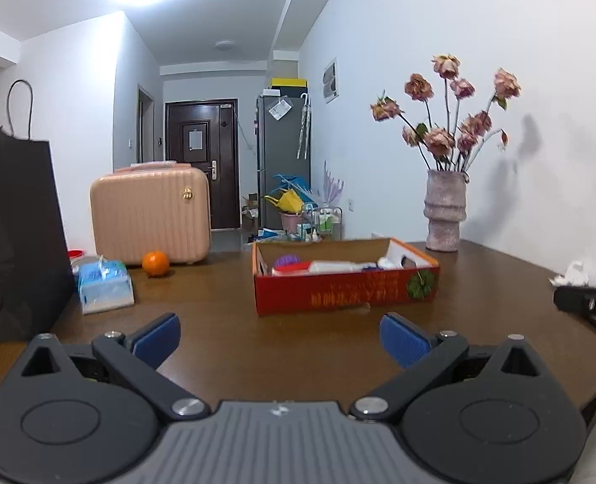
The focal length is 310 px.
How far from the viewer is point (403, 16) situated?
3.943 ft

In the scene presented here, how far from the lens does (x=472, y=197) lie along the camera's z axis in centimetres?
99.3

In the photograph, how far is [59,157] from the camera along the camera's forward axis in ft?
7.51

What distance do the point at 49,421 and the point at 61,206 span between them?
10.721 feet

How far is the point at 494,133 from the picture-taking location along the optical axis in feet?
2.73

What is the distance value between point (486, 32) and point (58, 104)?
10.998 feet

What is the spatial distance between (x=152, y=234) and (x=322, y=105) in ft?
8.17

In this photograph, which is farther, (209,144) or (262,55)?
(209,144)

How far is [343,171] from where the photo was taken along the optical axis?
7.786ft

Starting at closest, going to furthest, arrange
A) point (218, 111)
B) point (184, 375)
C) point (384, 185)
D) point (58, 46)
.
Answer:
point (184, 375)
point (384, 185)
point (58, 46)
point (218, 111)

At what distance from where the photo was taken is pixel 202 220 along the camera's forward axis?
0.72 meters

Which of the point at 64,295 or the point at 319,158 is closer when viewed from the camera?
the point at 64,295

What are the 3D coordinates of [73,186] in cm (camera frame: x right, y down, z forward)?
(-213.0, -52.4, 239.2)

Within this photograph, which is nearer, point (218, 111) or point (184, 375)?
point (184, 375)

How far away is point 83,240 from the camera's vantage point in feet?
8.30

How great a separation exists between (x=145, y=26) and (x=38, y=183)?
3.42 metres

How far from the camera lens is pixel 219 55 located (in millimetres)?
3857

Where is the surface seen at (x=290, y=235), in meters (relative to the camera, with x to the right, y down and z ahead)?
(-0.075, -0.059, 3.051)

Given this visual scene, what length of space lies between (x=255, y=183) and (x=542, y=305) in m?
4.74

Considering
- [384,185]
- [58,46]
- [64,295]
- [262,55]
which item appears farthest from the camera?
[262,55]

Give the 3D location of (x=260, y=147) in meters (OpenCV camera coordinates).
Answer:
(-0.399, -1.008, 3.222)

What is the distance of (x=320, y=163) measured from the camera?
9.805 ft

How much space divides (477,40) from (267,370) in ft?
3.84
